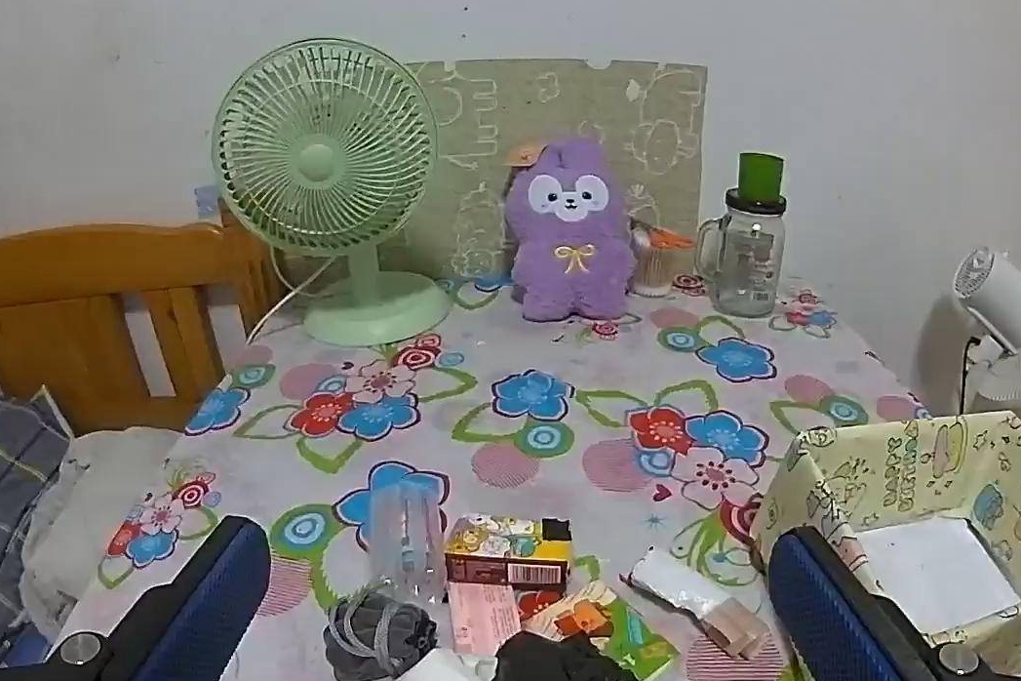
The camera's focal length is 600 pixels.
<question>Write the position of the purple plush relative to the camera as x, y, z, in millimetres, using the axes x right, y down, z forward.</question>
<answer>(56, -149, 657)</answer>
